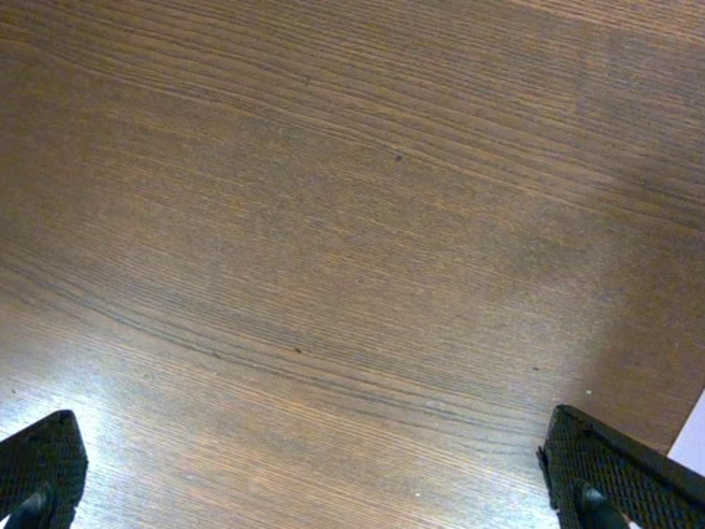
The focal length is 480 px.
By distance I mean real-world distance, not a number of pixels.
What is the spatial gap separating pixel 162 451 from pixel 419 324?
0.205 meters

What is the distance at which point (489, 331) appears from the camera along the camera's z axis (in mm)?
314

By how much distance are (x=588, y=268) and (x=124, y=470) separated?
13.74 inches

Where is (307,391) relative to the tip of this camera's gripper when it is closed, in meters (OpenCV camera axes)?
(-0.023, 0.053, 0.229)

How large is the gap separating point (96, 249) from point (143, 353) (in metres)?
0.080

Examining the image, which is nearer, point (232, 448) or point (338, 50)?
point (338, 50)

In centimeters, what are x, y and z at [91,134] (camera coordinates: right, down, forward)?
(-17.9, -8.9, 31.4)

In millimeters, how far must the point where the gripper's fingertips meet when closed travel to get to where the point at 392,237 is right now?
224

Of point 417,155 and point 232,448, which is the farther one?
point 232,448

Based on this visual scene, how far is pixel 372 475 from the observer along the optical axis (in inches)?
12.90

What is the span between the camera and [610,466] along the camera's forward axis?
7.8 centimetres

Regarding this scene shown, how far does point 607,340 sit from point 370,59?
0.231 m

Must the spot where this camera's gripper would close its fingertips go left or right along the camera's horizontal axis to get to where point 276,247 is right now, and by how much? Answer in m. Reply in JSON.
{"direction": "left", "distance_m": 0.043}

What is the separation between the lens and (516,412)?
1.043 feet

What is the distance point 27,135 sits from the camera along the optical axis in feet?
1.036

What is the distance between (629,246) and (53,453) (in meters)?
0.319

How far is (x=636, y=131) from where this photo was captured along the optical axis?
29.7 cm

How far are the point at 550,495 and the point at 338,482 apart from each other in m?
0.139

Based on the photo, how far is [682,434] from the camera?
1.023ft

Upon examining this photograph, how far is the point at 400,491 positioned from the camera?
0.328 meters

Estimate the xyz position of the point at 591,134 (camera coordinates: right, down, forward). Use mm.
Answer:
(144, -79, 299)

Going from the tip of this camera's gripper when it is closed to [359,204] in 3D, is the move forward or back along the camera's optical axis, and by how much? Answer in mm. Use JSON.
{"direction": "forward", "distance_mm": 215}

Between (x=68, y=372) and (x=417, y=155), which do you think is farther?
(x=68, y=372)

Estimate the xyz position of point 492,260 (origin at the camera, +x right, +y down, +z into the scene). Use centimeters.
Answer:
(8.8, -0.2, 30.9)

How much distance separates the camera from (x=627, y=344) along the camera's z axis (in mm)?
310
